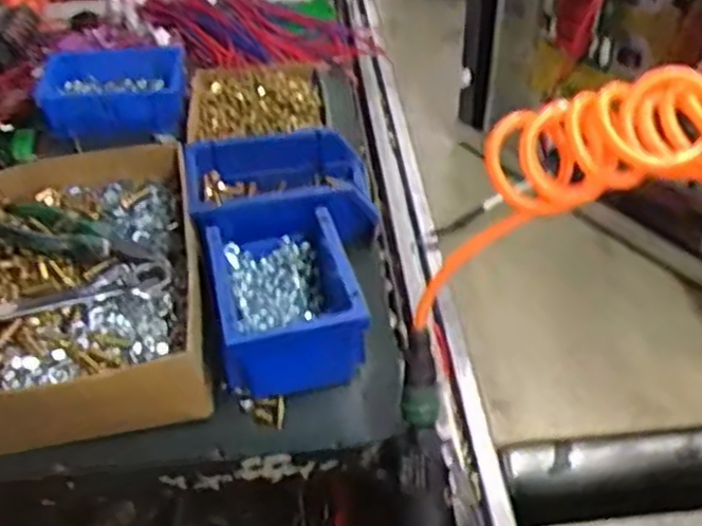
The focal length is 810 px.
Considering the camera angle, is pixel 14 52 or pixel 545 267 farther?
pixel 14 52

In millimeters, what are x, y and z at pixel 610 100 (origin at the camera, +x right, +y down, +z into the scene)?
(150, -94, 465)

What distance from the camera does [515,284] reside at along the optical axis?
2.374 ft

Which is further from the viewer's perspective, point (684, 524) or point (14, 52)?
point (14, 52)

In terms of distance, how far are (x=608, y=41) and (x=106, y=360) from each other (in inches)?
18.89

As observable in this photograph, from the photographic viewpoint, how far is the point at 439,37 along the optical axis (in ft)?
3.76

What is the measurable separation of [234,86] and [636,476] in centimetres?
51.7

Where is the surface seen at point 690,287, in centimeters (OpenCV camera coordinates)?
(29.2, 2.1, 69.0)

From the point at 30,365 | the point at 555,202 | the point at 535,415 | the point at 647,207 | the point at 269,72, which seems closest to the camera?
the point at 555,202

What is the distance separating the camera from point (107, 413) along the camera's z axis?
1.775 feet

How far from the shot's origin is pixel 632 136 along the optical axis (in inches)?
18.72

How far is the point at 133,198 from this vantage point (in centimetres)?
69.0

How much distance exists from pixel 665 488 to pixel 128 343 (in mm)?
405

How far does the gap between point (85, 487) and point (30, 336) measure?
11.0cm

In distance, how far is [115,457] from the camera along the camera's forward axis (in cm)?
54.6

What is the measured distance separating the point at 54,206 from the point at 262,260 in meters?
0.17

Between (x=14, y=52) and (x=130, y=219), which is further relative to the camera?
(x=14, y=52)

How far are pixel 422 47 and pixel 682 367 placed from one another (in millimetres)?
659

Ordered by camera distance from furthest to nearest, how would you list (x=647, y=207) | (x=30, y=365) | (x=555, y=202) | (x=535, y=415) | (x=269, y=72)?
1. (x=269, y=72)
2. (x=647, y=207)
3. (x=535, y=415)
4. (x=30, y=365)
5. (x=555, y=202)

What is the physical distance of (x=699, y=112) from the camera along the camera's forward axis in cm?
46.2

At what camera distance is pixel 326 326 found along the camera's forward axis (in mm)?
545

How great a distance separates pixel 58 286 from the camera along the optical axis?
0.61 m

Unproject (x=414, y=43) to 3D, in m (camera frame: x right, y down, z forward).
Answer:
(0.090, -0.309, 1.137)
